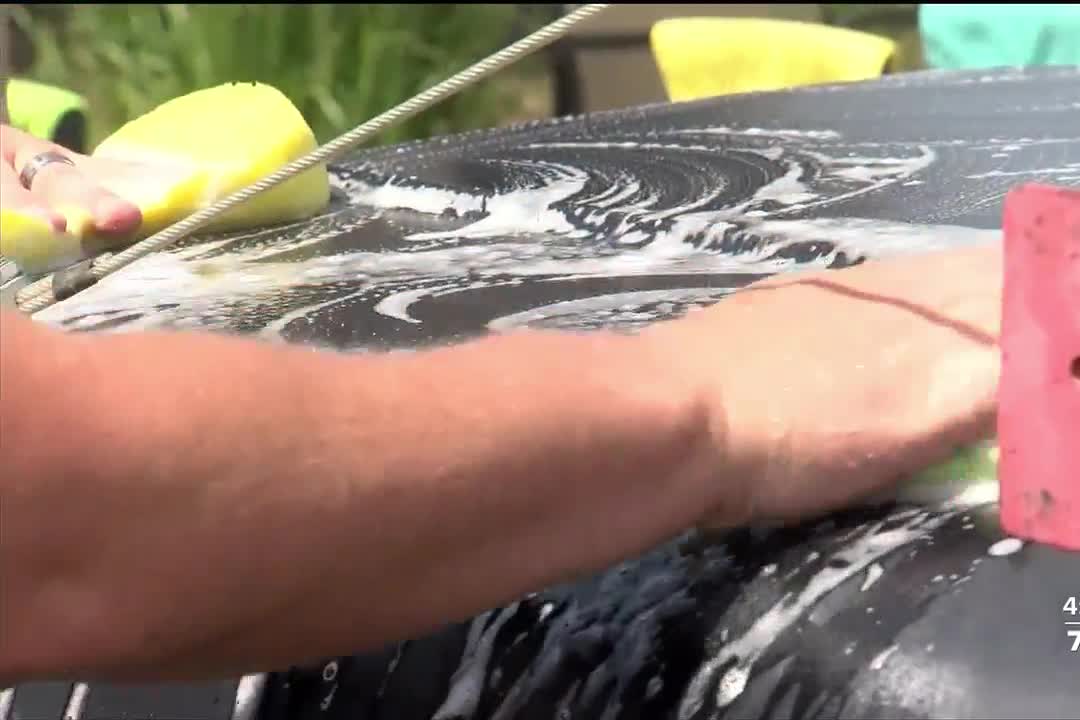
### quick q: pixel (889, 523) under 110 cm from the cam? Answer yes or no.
Yes.

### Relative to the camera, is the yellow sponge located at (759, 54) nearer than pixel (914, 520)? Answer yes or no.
No.

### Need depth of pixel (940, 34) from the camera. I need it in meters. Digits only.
1.817

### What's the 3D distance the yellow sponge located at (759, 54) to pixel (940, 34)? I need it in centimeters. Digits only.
19.2

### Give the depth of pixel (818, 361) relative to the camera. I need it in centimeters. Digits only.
69.1

